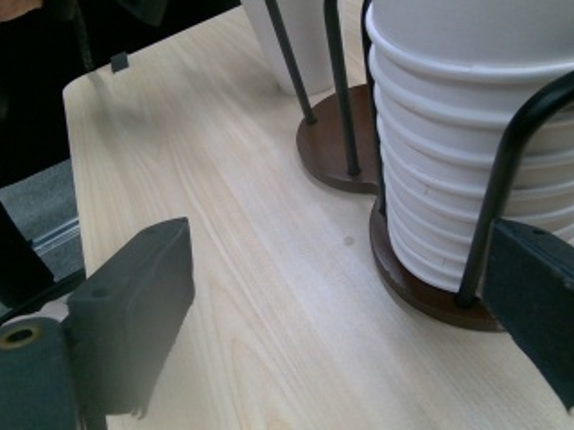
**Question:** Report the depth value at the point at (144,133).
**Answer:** 14.1 in.

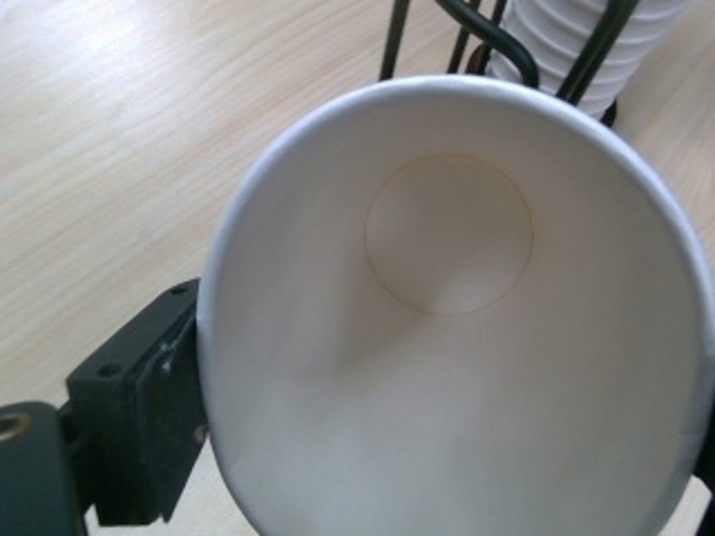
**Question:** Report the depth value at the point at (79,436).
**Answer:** 2.5 in.

